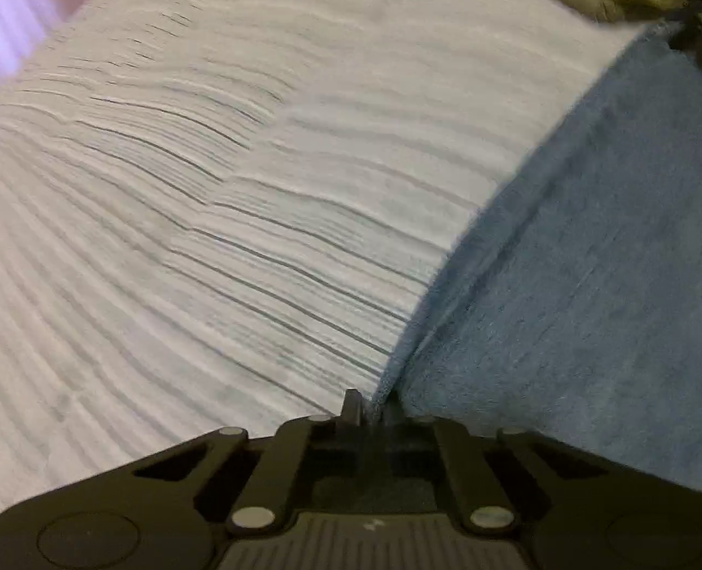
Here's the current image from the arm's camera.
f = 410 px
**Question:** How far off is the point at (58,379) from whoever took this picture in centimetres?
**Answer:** 17.2cm

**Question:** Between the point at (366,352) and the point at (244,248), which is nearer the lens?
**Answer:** The point at (366,352)

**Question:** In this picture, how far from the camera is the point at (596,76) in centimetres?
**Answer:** 21.1cm

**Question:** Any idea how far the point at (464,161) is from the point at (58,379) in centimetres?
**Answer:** 23.5cm

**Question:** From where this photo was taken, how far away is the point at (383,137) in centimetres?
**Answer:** 20.3cm

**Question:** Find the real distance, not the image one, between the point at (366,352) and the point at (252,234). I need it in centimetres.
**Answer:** 8.0cm

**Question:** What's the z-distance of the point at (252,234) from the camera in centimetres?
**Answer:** 18.8cm

